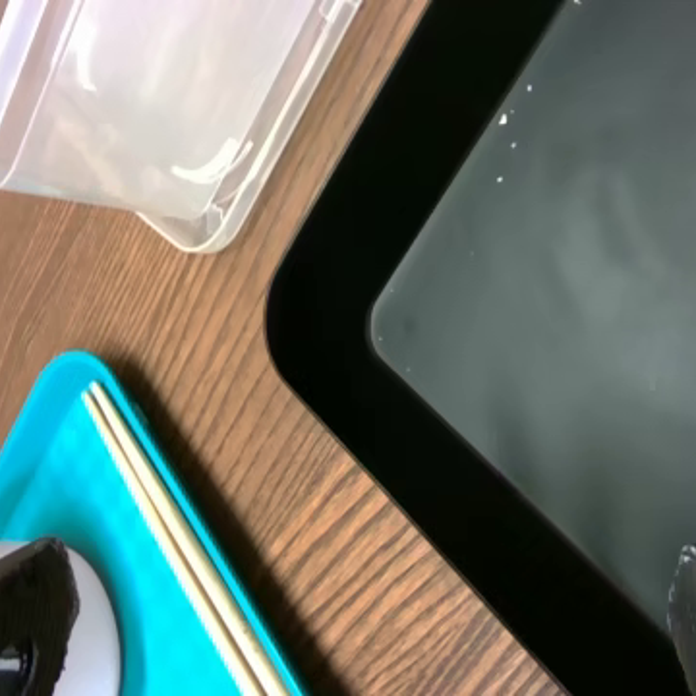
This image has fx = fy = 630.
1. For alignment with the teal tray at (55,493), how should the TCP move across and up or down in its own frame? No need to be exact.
Left 17 cm, down 14 cm
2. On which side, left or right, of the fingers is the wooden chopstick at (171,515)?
Left
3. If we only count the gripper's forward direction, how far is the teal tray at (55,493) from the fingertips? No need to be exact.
About 19 cm
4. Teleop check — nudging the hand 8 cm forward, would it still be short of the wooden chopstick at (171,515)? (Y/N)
Y
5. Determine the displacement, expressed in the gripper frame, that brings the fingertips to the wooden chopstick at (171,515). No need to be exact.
Left 8 cm, down 10 cm, forward 14 cm
